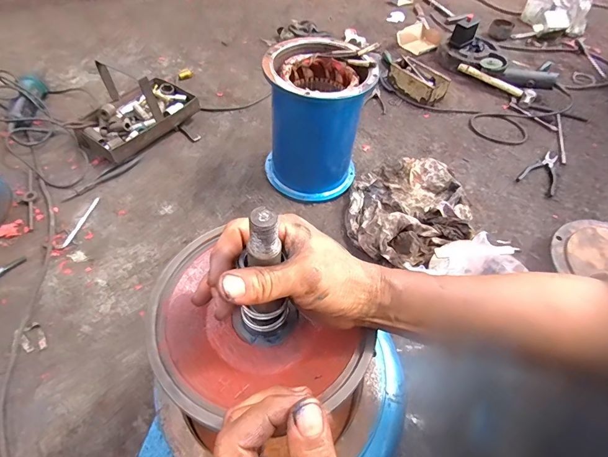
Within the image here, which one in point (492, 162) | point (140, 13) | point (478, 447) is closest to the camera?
point (478, 447)

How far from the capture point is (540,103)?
124.4cm

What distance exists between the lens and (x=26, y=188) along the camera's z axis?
2.944ft

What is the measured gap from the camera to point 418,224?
32.79 inches

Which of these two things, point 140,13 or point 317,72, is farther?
point 140,13

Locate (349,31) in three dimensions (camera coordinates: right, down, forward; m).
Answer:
(0.196, -0.842, 1.523)

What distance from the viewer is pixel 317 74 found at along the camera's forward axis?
0.878 m

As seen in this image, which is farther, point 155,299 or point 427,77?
point 427,77

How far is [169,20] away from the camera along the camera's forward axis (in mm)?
1528

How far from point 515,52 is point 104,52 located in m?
1.661

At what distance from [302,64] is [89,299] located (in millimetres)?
703

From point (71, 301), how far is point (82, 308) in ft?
0.108

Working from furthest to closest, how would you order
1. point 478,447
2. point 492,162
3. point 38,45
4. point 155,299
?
point 38,45
point 492,162
point 478,447
point 155,299

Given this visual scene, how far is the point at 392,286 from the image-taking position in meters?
0.276

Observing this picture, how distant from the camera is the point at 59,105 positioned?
1.127 meters

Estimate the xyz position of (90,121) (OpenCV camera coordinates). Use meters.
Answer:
(-0.616, -0.309, 1.026)

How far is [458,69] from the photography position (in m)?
1.358

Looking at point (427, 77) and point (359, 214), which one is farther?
point (427, 77)

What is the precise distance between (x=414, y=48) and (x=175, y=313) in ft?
5.112

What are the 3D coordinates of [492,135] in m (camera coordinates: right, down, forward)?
(0.617, -0.305, 1.160)

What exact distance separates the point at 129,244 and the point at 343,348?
2.252ft

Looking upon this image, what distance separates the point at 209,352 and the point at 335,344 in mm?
114

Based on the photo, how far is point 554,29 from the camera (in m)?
1.535
